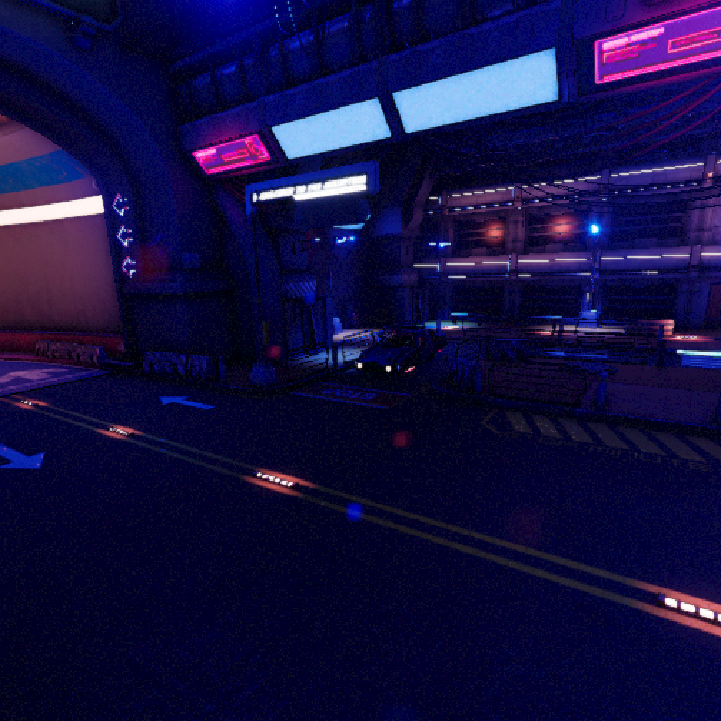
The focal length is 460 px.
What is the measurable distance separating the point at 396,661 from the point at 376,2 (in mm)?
16519

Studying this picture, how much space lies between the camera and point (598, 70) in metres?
12.3

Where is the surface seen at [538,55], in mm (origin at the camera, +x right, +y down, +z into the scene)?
(4443, -7679, 12493)

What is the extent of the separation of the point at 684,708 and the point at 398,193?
103 feet

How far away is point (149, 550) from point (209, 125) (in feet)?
56.0

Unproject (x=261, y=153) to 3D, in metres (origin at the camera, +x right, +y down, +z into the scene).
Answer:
(-4.00, -8.09, 18.39)

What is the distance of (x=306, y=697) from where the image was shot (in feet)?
15.4

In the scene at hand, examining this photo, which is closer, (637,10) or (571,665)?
(571,665)

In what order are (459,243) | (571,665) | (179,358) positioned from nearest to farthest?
(571,665)
(179,358)
(459,243)

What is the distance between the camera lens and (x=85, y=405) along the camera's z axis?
52.3 ft

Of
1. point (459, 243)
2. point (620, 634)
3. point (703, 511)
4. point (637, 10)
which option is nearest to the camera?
point (620, 634)

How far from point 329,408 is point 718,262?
24.9 meters

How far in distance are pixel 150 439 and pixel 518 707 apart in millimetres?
10936

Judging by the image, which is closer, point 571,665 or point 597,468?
point 571,665

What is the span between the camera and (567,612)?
6012 mm

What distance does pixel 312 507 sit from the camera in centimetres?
872

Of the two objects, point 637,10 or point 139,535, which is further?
point 637,10

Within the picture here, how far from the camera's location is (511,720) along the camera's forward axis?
4524 millimetres

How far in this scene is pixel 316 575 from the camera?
22.0 feet

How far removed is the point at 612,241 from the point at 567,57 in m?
21.0

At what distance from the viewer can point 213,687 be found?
4800 millimetres

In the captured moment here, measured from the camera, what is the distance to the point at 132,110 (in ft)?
58.7

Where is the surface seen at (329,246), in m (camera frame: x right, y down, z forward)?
(-2.11, -7.23, 30.01)
